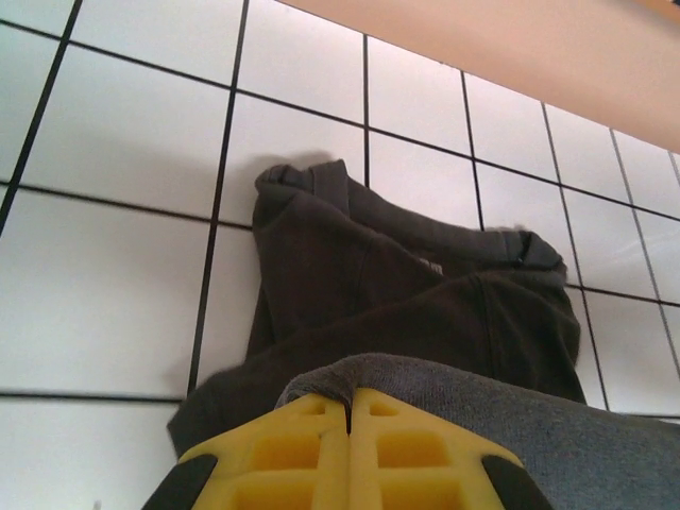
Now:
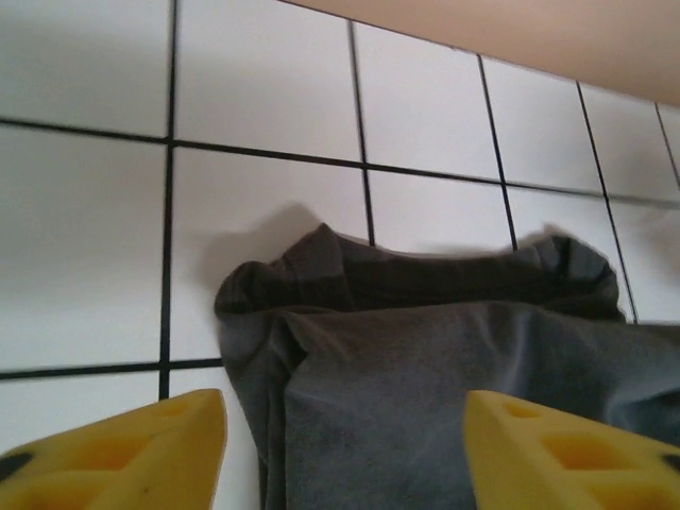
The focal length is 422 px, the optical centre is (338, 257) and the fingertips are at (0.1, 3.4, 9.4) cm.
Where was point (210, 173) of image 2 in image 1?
[259, 113]
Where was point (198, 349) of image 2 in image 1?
[237, 217]
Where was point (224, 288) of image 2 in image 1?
[264, 173]
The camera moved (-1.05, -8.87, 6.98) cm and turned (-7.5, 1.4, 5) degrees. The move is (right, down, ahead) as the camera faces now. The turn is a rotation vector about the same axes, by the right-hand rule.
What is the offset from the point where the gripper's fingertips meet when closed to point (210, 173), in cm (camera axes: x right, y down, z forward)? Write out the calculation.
Same point in image 1: (259, 113)
Lens distortion: small
Corrected for the turn = (259, 113) rotated by (7.5, -1.4, -5) degrees = (228, 56)
Parallax in y = 56 - 173 = -117 px
Pixels from centre = 56 - 257 = -201 px
Depth = (focal length × move down - pixels from centre × move ahead) / parallax = (422 × (-8.87) - (-201) × 6.98) / (-117) = (-3743.14 - (-1402.98)) / (-117) = -2340.16 / (-117) = 20.0 cm
Right of the camera = (x - centre x) × depth / focal length = (210 - 338) × 20.0 / 422 = -6.1 cm
Down from the camera = (y - centre y) × depth / focal length = (173 - 257) × 20.0 / 422 = -4.0 cm
From the fingertips = (right, down, depth) - fingertips = (-6.1, -4.0, 20.0) - (0.1, 3.4, 9.4) = (-6.2, -7.4, 10.6) cm
Between the fingers? no
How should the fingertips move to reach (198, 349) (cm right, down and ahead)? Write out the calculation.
Same point in image 1: (237, 217)
Lens distortion: small
Corrected for the turn = (237, 217) rotated by (7.5, -1.4, -5) degrees = (218, 170)
Parallax in y = 170 - 349 = -179 px
Pixels from centre = 170 - 257 = -87 px
Depth = (focal length × move down - pixels from centre × move ahead) / parallax = (422 × (-8.87) - (-87) × 6.98) / (-179) = (-3743.14 - (-607.26)) / (-179) = -3135.88 / (-179) = 17.5 cm
Right of the camera = (x - centre x) × depth / focal length = (198 - 338) × 17.5 / 422 = -5.8 cm
Down from the camera = (y - centre y) × depth / focal length = (349 - 257) × 17.5 / 422 = 3.8 cm
From the fingertips = (right, down, depth) - fingertips = (-5.8, 3.8, 17.5) - (0.1, 3.4, 9.4) = (-5.9, 0.4, 8.1) cm
Between the fingers? no
